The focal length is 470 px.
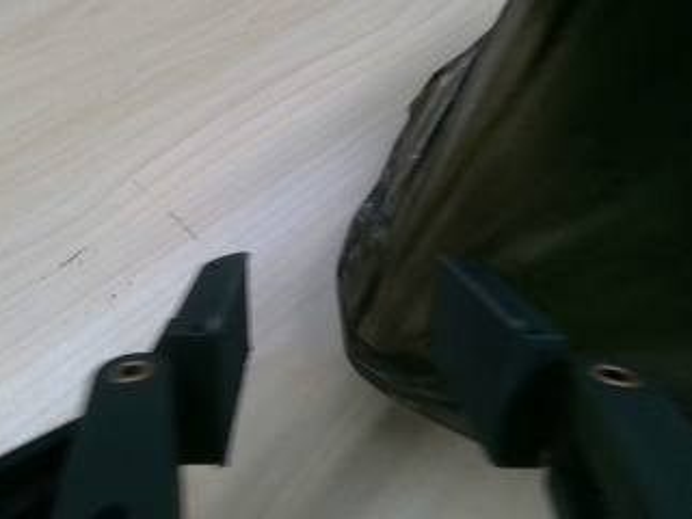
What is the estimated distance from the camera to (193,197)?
0.210m

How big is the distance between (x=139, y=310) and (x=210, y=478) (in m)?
0.070

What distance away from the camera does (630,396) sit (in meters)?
0.065

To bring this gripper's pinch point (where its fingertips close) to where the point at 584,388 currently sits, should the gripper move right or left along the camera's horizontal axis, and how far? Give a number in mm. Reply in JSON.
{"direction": "right", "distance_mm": 33}

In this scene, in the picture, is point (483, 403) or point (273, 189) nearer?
point (483, 403)

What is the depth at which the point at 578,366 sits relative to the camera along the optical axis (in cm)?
7.1

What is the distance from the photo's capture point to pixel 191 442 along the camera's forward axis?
75 mm

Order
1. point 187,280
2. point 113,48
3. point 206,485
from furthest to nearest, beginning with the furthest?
point 113,48 > point 187,280 > point 206,485

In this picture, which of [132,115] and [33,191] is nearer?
[33,191]

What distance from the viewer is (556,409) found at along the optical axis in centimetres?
7.4

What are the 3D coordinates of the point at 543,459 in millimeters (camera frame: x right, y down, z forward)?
(31, 32, 78)

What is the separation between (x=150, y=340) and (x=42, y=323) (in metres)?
0.043

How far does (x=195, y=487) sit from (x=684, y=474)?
0.460 feet

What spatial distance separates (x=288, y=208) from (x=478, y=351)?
14.5 cm

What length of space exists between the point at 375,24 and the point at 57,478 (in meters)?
0.301

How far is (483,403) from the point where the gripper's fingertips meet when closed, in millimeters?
44

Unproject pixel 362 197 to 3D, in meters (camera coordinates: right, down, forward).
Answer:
(0.007, -0.029, 0.223)

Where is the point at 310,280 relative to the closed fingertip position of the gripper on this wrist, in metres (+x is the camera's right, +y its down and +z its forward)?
(-0.014, 0.001, 0.083)

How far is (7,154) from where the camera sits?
0.681 feet

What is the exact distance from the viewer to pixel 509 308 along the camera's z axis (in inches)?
3.17

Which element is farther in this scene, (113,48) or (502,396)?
(113,48)

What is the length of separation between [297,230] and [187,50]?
0.453ft

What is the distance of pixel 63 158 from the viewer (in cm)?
21.1

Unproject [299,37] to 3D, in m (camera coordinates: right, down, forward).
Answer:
(-0.028, -0.133, 0.280)

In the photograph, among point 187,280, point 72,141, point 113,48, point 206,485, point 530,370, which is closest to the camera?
point 530,370

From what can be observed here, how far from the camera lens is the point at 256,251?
0.200 m

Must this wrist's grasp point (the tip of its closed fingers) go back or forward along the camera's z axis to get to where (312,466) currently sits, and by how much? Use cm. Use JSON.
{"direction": "forward", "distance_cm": 4.6}
